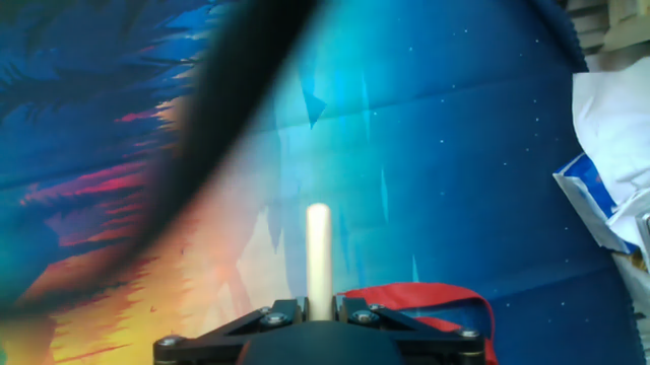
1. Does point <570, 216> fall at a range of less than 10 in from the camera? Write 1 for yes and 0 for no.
0
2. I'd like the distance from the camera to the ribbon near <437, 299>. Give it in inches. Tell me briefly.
Maybe 18.0 in.
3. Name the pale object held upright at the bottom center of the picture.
A cream-colored stick
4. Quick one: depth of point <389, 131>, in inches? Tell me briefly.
Close to 17.9 in.
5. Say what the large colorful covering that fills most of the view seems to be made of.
Fabric or similar sheet material
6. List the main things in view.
A black gripper holding a pale stick, a red strap, a colorful printed cloth, a blurry dark cable-like shape, and some white and blue items at the right edge.
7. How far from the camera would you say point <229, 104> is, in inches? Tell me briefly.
Close to 17.4 in.
